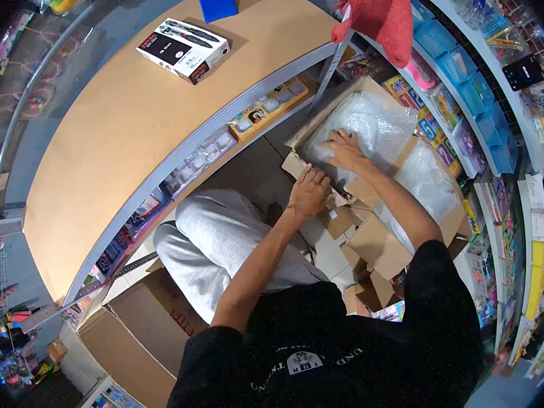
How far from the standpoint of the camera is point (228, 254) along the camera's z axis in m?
0.437

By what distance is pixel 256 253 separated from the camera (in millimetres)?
389

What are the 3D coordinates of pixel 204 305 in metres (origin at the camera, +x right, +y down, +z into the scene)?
(-0.166, 0.249, 0.454)

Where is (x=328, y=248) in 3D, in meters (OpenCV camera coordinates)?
(0.286, 0.222, 1.014)

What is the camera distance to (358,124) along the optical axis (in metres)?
0.542

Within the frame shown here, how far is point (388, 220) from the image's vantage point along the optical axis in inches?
19.23

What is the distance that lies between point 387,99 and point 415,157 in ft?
0.641

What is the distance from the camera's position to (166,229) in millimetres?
528

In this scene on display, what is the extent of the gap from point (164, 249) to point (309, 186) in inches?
16.30

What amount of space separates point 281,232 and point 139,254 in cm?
92.5

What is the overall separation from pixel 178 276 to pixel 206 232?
163 millimetres

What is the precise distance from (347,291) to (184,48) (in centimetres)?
117.1

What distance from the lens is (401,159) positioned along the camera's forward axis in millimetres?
490

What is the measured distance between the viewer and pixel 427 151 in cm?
47.1

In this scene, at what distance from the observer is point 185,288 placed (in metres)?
0.475

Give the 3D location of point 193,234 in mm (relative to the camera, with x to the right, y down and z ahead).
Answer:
(-183, 70, 460)

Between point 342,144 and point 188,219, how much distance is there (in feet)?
1.391

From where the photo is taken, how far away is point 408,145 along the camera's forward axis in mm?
489
